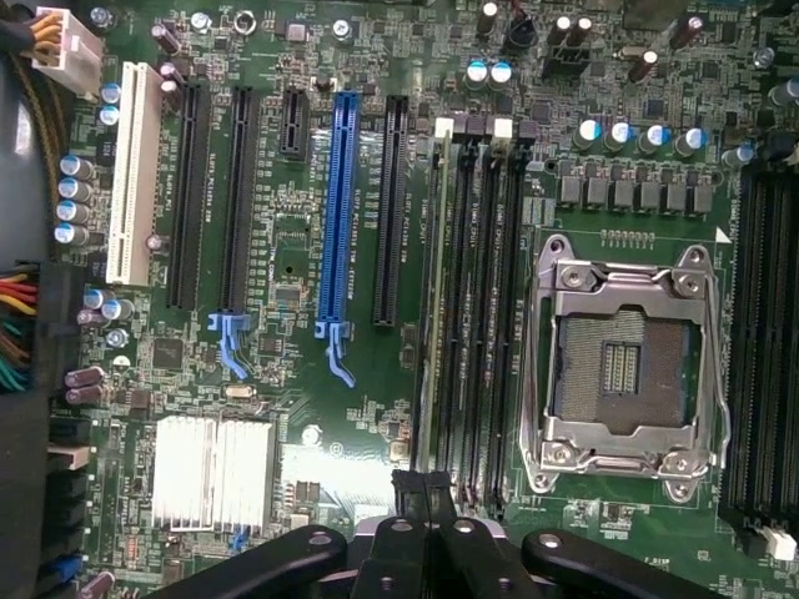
Prompt: Determine whether the heatsink located at x=215, y=467 is narrower than 2 cm. Return JSON.
Response: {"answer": false}

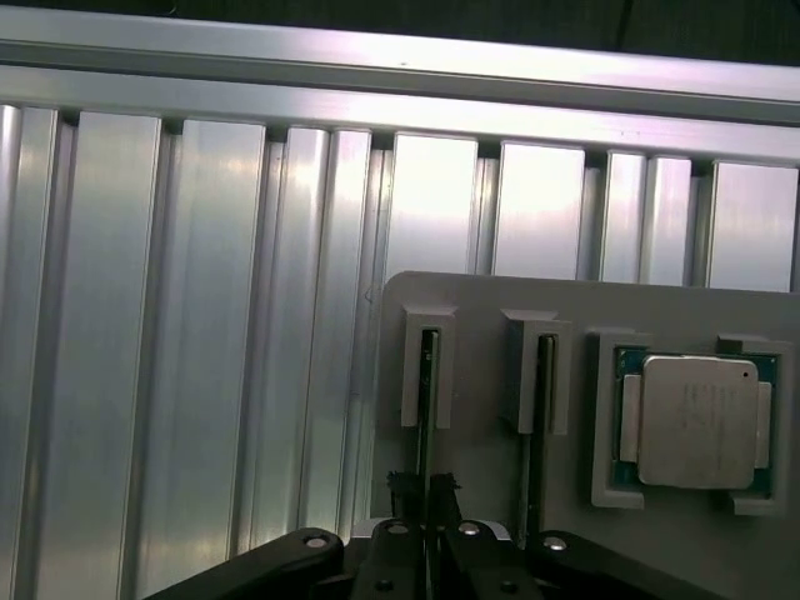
Prompt: Determine whether the square silvery processor chip located at x=698, y=399 is narrower than 2 cm. Return JSON.
Response: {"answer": false}

